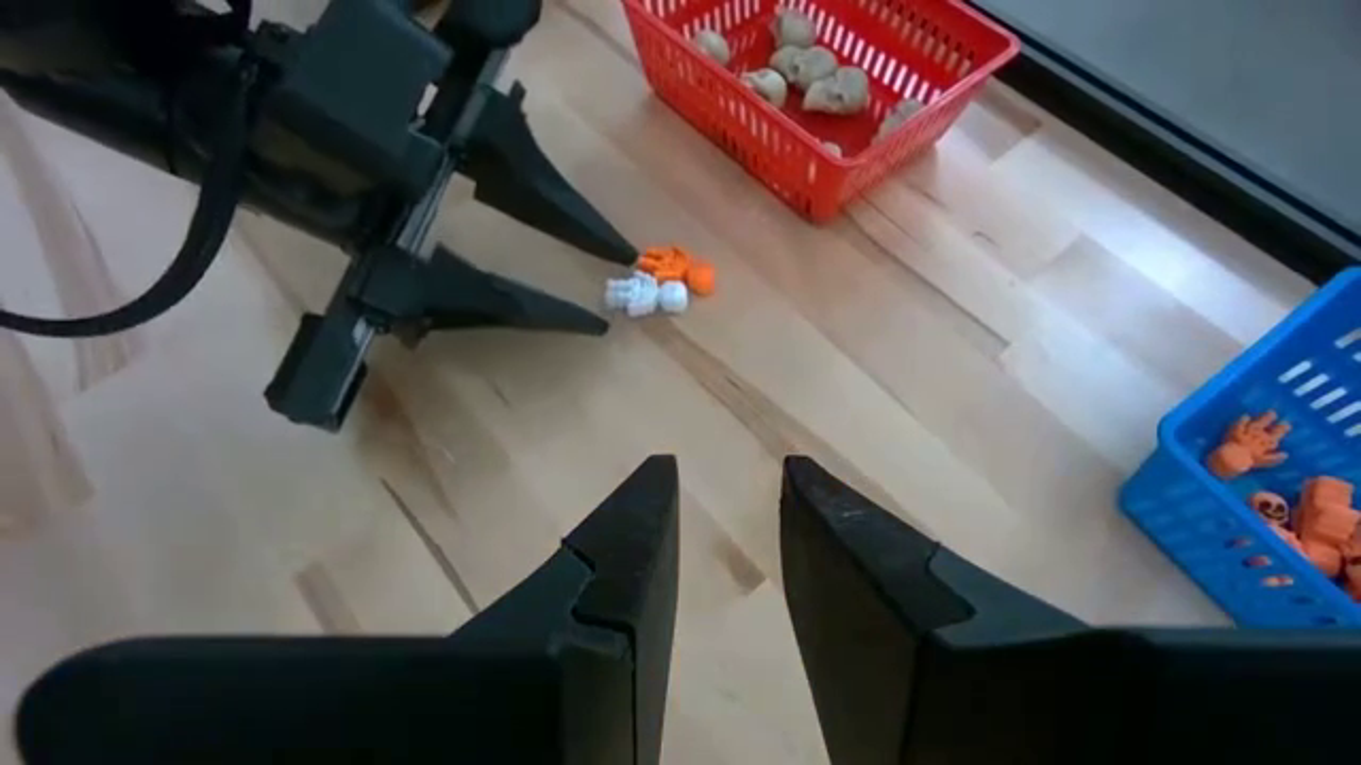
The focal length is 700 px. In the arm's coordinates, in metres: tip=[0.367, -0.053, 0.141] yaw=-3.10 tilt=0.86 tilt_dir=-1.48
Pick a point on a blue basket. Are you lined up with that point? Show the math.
Blue basket: pixel (1291, 375)
Going straight down, the gripper lands at: (736, 637)
Gap right in the image: about 0.221 m
Gap up in the image: about 0.094 m
Image right, in the arm's axes = (cos(yaw), sin(yaw)) = (cos(-3.10), sin(-3.10)) = (-0.999, -0.042)
Image up, in the arm's axes = (-sin(yaw), cos(yaw)) = (0.042, -0.999)
Move = gap right * image right + gap up * image up = 0.221 * (-0.999, -0.042) + 0.094 * (0.042, -0.999) = (-0.217, -0.103) m
Goal = tip + move = (0.367, -0.053) + (-0.217, -0.103) = (0.150, -0.156) m
Distance to move = sqrt((-0.217)^2 + (-0.103)^2) = 0.240 m
Lined up (within 0.02 m)? 0.240 >= 0.02, so no
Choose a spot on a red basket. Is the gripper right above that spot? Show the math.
Red basket: pixel (928, 49)
Going straight down, the gripper lands at: (736, 637)
Gap right in the image: about 0.101 m
Gap up in the image: about 0.256 m
Image right, in the arm's axes = (cos(yaw), sin(yaw)) = (cos(-3.10), sin(-3.10)) = (-0.999, -0.042)
Image up, in the arm's axes = (-sin(yaw), cos(yaw)) = (0.042, -0.999)
Move = gap right * image right + gap up * image up = 0.101 * (-0.999, -0.042) + 0.256 * (0.042, -0.999) = (-0.090, -0.260) m
Goal = tip + move = (0.367, -0.053) + (-0.090, -0.260) = (0.277, -0.313) m
Distance to move = sqrt((-0.090)^2 + (-0.260)^2) = 0.275 m
Lined up (within 0.02 m)? 0.275 >= 0.02, so no
